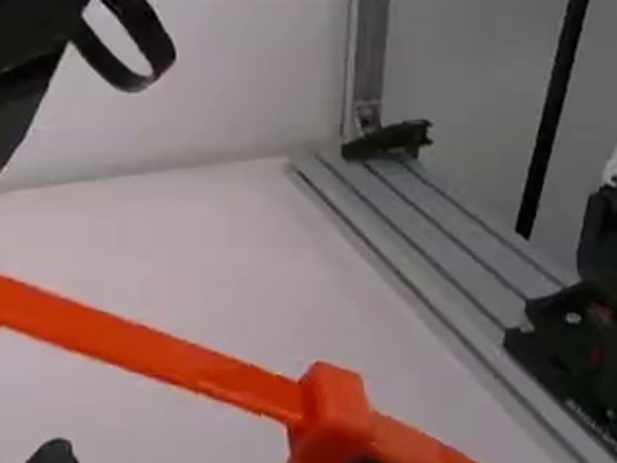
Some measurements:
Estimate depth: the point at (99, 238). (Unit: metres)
Around 0.756 m

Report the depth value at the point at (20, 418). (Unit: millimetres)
Around 525 mm

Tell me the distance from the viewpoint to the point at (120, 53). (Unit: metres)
Around 0.824 m

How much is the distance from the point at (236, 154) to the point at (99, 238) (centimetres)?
Around 23.9 cm

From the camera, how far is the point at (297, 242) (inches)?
Around 30.3 in

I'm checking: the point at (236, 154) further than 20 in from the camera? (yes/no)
Yes

